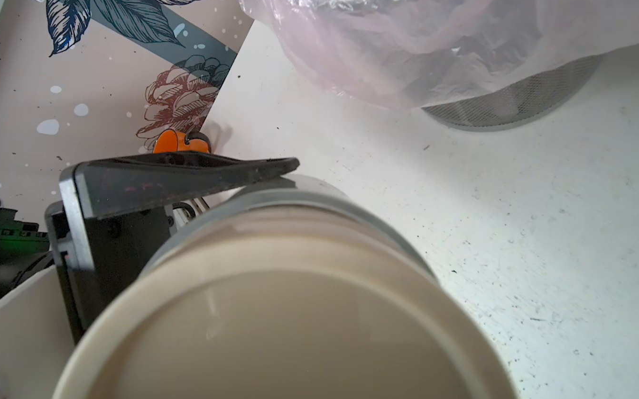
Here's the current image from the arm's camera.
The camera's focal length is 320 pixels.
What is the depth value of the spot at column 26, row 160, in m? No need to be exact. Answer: Somewhere near 0.52 metres.
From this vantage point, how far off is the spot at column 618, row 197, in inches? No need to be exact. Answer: 12 inches from the camera.
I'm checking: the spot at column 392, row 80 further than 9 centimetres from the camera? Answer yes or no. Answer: yes
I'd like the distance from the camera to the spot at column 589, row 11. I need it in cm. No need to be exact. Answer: Estimated at 16 centimetres.
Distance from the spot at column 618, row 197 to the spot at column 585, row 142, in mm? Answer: ~52 millimetres
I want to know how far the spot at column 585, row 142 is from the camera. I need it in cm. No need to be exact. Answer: Roughly 32 centimetres from the viewpoint.
